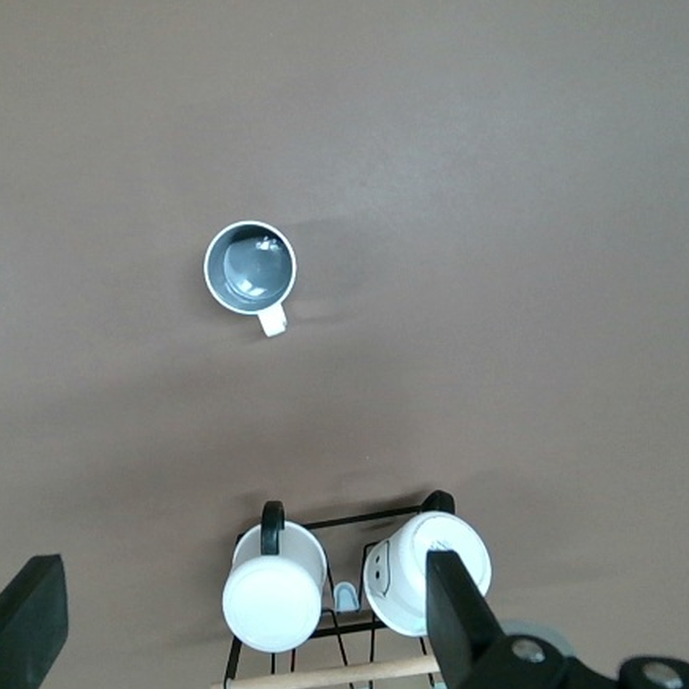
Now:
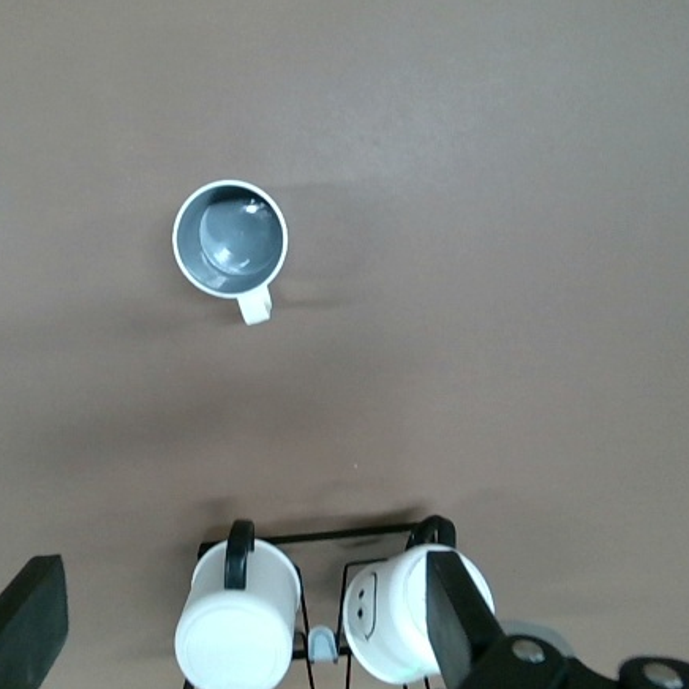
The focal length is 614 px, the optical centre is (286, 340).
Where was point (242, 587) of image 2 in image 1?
[276, 552]
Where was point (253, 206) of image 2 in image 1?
[266, 242]
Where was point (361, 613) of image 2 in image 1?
[378, 575]
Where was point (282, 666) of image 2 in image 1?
[313, 618]
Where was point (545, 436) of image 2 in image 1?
[529, 421]
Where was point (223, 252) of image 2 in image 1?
[244, 281]
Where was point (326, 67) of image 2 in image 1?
[319, 127]
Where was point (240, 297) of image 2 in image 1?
[261, 313]
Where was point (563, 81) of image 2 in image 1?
[512, 124]
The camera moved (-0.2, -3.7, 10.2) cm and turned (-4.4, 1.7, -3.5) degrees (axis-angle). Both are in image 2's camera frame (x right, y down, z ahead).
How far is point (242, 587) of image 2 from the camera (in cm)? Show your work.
In image 1: (276, 552)
Lens distortion: small
With the camera's turn undone = (276, 552) rotated by (4.4, -1.7, 3.5) degrees = (247, 499)
Disparity in y = 499 - 587 = -88 px
Pixels from centre = 499 - 340 = 159 px
Depth = (focal length * move down - pixels from centre * move ahead) / disparity = (614 * (-3.7) - 159 * 10.2) / (-88) = (-2271.8 - 1621.8) / (-88) = -3893.6 / (-88) = 44.2 cm
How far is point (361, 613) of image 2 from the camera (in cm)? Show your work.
In image 1: (378, 575)
Lens distortion: small
With the camera's turn undone = (378, 575) rotated by (4.4, -1.7, 3.5) degrees = (345, 526)
Disparity in y = 526 - 613 = -87 px
Pixels from centre = 526 - 340 = 186 px
Depth = (focal length * move down - pixels from centre * move ahead) / disparity = (614 * (-3.7) - 186 * 10.2) / (-87) = (-2271.8 - 1897.2) / (-87) = -4169 / (-87) = 47.9 cm
